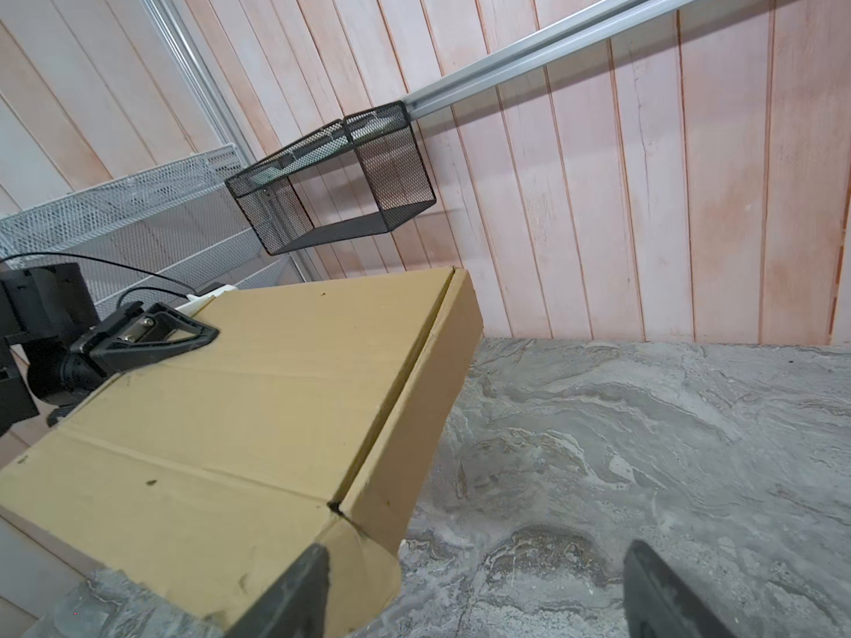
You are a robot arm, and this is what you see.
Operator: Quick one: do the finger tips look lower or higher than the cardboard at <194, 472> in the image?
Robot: lower
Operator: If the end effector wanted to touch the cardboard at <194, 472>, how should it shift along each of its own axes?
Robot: 14.7 cm left, then 6.6 cm down, then 9.7 cm forward
